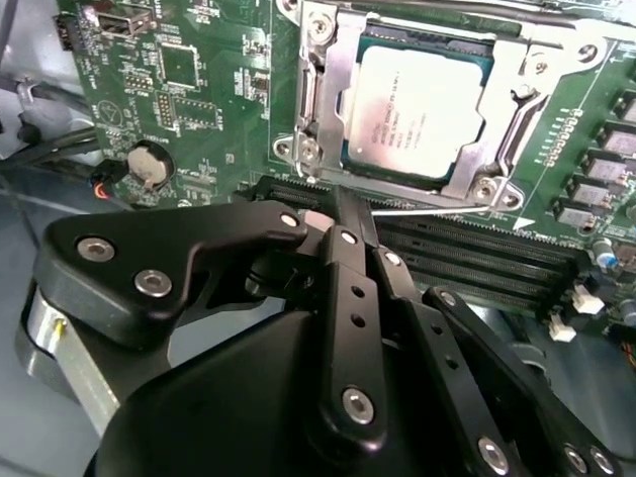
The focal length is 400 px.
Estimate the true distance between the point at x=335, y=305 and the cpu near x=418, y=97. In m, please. About 0.085m.
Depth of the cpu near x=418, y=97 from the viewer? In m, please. About 0.135m.
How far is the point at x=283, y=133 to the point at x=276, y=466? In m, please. About 0.133m.
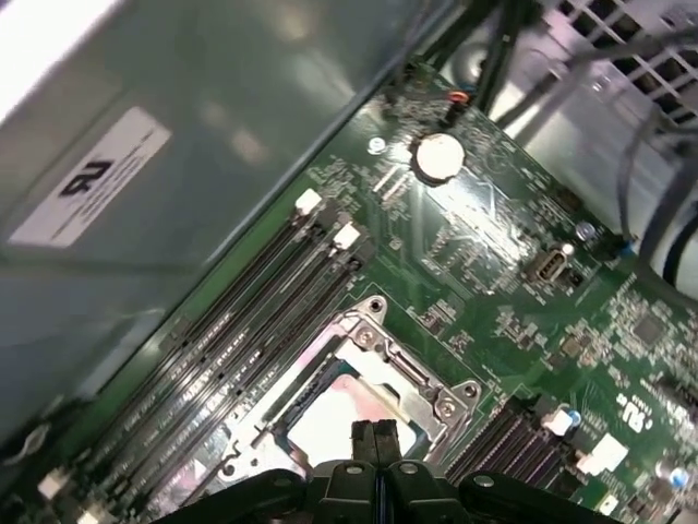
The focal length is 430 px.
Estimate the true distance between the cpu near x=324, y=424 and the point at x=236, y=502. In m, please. About 0.095m.
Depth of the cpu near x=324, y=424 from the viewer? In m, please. About 0.180m.
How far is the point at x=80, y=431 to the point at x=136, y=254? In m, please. About 0.114m.
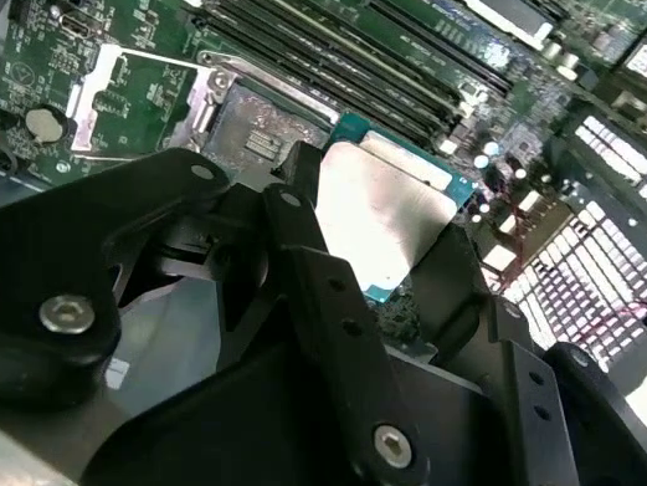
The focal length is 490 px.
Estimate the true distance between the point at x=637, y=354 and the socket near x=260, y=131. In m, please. About 0.212m.
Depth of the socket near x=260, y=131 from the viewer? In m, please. About 0.280m.
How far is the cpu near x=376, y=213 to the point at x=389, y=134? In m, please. About 0.025m.
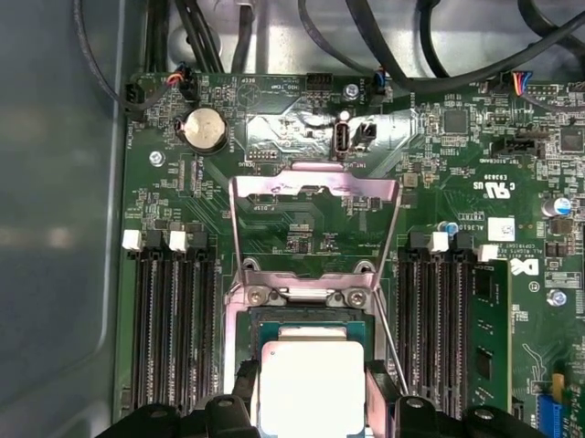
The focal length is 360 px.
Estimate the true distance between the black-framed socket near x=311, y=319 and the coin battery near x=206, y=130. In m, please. About 0.101m.
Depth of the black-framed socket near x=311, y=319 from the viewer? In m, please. About 0.160m.
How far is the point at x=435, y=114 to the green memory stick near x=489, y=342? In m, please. About 0.109m.
